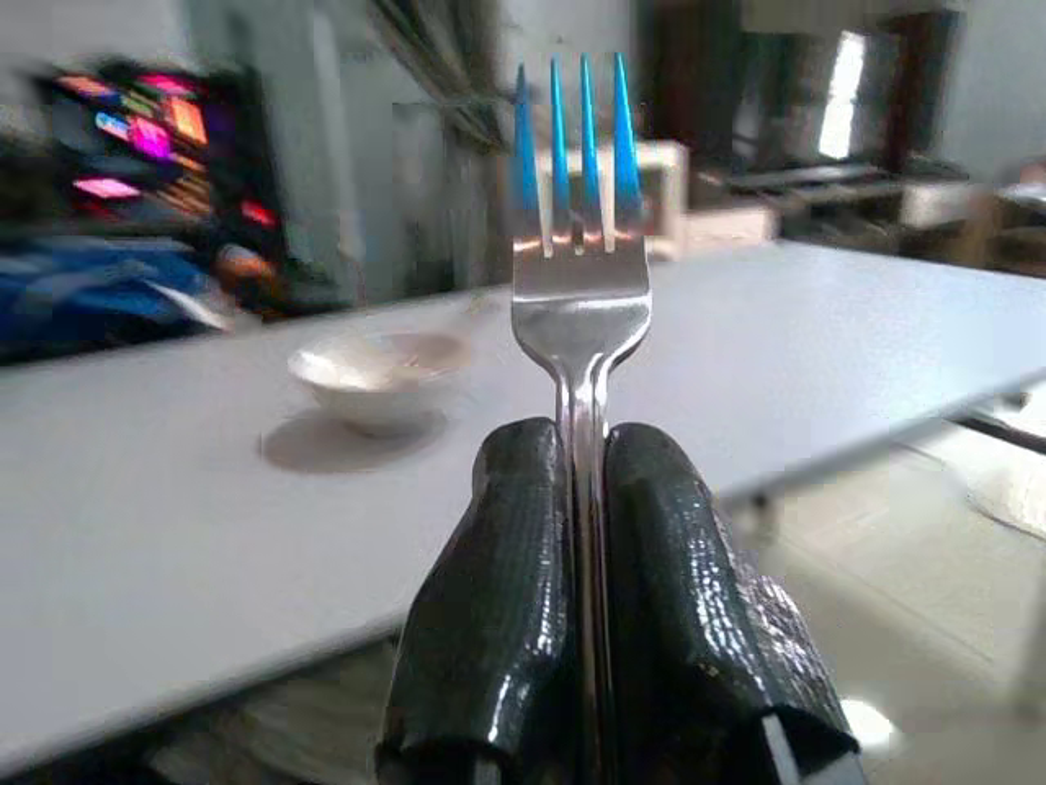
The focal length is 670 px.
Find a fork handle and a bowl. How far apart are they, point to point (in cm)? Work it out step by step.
Fork handle: pixel (582, 391), depth ≈ 11.2 cm
Bowl: pixel (362, 391), depth ≈ 49.2 cm
Gap in the image plane ≈ 13.2 cm
Depth gap = 49.2 − 11.2 = 38.0 cm
Distance = √(gap in the image plane² + depth gap²) = √(13.2² + 38.0²) = 40.2 cm
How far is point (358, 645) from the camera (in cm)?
32.7
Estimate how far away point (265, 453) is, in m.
0.528
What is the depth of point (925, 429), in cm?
50.5
